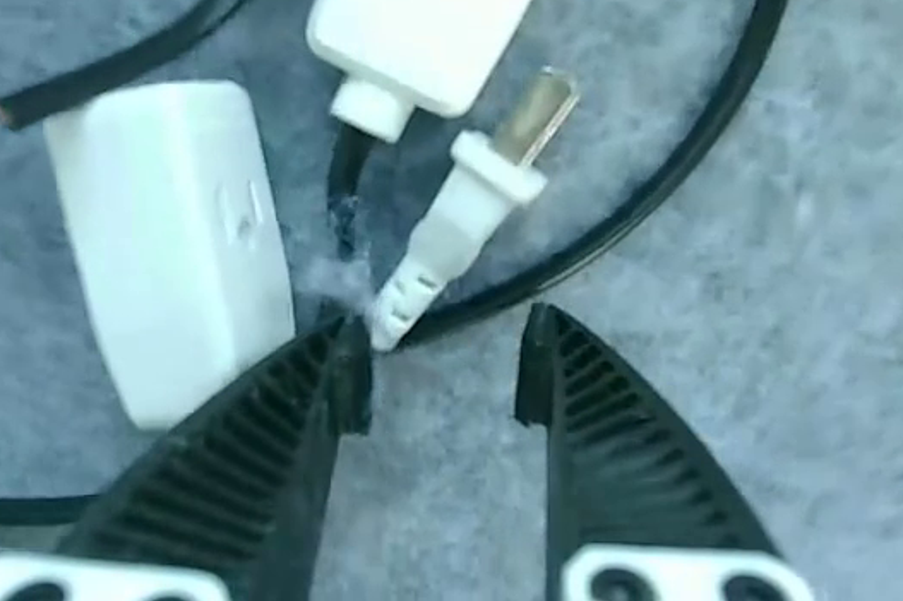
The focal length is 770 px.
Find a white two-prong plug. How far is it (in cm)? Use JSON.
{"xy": [490, 180], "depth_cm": 11.4}
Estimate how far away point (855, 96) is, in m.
0.132
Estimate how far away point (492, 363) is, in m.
0.134
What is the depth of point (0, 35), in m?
0.132
